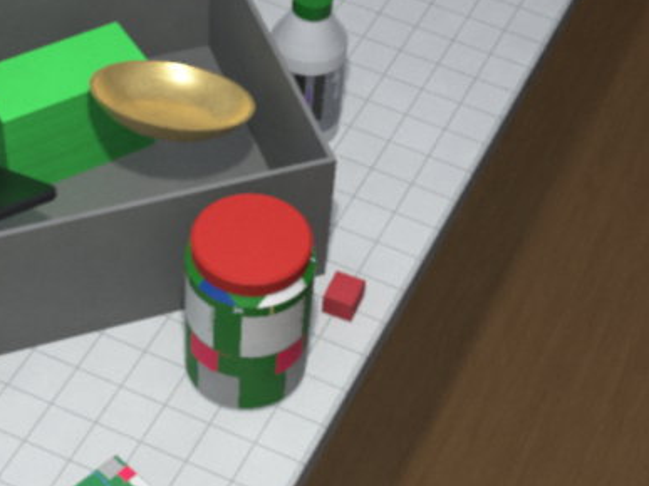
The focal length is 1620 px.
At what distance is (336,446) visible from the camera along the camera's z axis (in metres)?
1.845

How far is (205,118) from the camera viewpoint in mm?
1174

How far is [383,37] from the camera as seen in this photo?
4.475 ft

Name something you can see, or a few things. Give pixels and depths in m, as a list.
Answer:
- bowl (171, 99): 1.190 m

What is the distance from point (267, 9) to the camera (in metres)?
1.377

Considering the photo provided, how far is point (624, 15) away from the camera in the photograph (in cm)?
238.1

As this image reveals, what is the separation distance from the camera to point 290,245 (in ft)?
3.364

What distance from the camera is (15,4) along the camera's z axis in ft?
4.051

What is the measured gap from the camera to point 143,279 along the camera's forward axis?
3.661 feet
